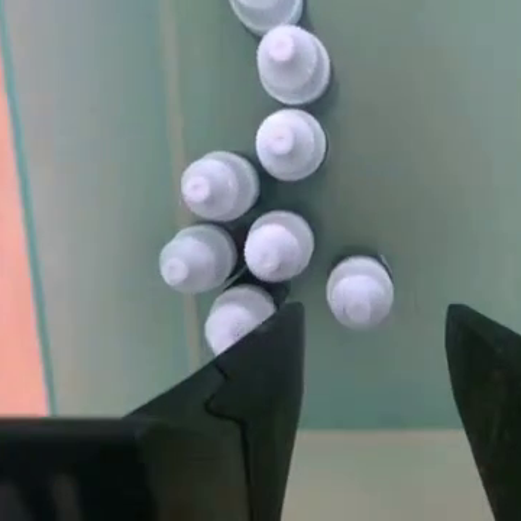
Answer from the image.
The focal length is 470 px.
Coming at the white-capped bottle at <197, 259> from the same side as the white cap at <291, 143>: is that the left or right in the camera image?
Right.
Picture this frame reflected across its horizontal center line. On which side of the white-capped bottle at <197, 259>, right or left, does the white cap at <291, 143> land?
Right.
